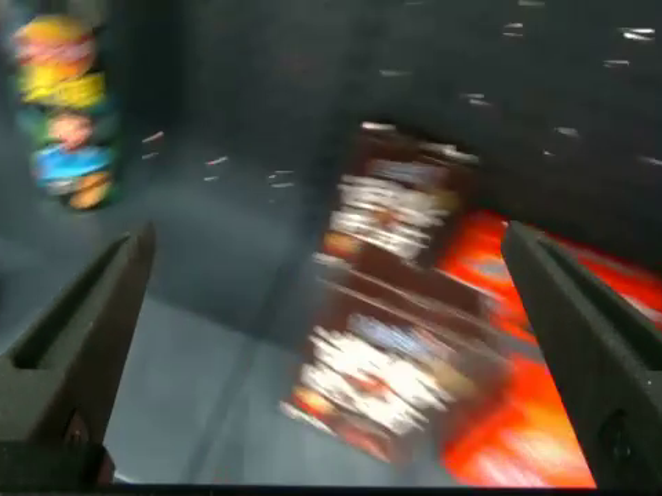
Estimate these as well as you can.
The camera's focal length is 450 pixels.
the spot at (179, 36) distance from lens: 394 millimetres
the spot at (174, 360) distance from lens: 334 millimetres
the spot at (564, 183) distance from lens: 384 millimetres
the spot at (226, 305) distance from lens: 379 millimetres
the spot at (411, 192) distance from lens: 375 millimetres
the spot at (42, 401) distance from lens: 66 millimetres
